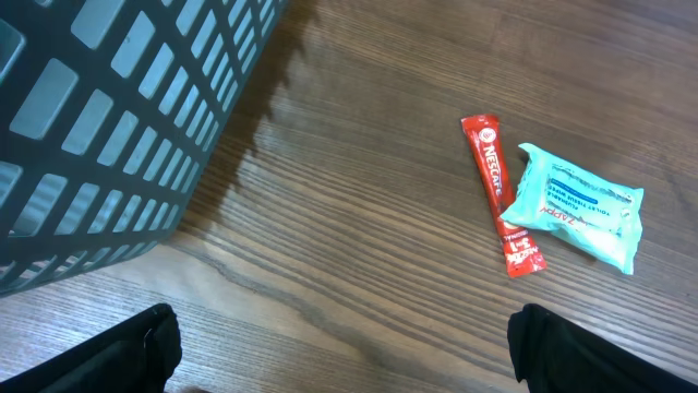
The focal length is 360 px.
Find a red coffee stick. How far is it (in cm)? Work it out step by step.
Pixel: (481, 126)
Endpoints: (479, 114), (528, 273)
Size in pixels = sqrt((528 - 479)^2 + (273 - 114)^2) = 166 px
Actual size ≈ 15.4 cm
Distance = focal length * actual size / size in pixels = 360 * 15.4 / 166 = 33.4 cm
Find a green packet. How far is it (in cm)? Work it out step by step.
Pixel: (570, 203)
Endpoints: (520, 185), (640, 234)
Size in pixels = sqrt((640 - 520)^2 + (234 - 185)^2) = 130 px
Actual size ≈ 11.3 cm
Distance = focal length * actual size / size in pixels = 360 * 11.3 / 130 = 31.3 cm
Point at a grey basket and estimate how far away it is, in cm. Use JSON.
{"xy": [124, 70], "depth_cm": 14.9}
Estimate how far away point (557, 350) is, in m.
0.079
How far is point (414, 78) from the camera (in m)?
0.347
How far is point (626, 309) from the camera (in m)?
0.328
